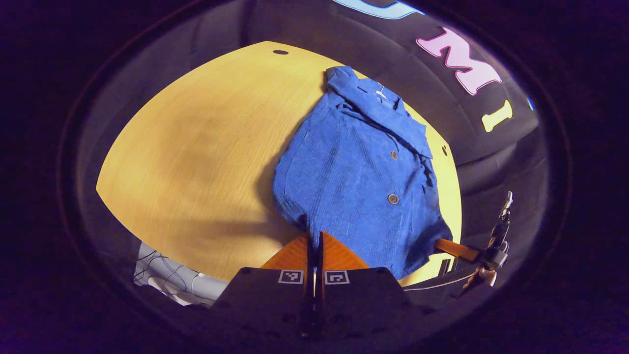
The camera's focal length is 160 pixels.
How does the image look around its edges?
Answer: Dark, with a fisheye vignette
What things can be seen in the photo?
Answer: Blue garment, wooden table, gripper, colourful letters, another gripper or tool
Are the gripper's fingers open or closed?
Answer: Closed, or nearly so
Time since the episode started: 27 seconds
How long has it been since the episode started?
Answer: It has been 27 seconds since the episode started.
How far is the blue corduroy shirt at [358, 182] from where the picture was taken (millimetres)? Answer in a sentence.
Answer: The blue corduroy shirt at [358, 182] appears at a camera distance of 226 mm.
